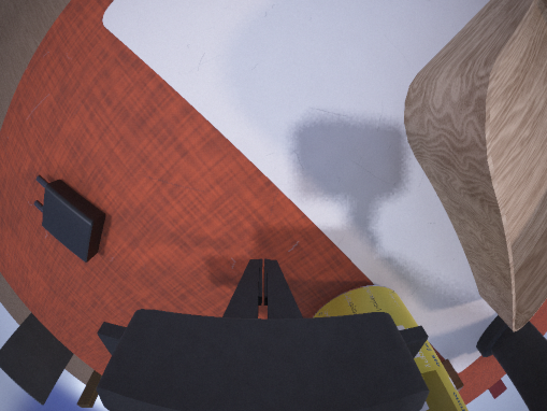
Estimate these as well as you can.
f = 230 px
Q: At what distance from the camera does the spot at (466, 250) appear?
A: 12 centimetres
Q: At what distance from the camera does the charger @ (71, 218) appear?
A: 9 centimetres
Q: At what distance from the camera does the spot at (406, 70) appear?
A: 9 centimetres
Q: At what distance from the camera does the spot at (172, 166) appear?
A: 10 centimetres
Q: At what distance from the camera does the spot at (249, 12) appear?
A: 8 centimetres
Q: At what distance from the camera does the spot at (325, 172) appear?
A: 11 centimetres
